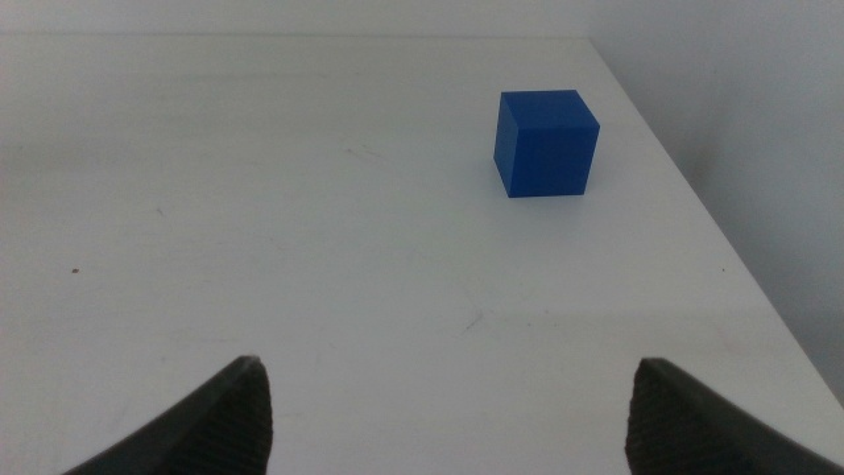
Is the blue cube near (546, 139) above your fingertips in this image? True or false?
True

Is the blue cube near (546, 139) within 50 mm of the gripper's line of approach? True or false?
False

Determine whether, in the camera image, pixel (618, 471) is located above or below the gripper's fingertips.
Below

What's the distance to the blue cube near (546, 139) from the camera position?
About 356 mm

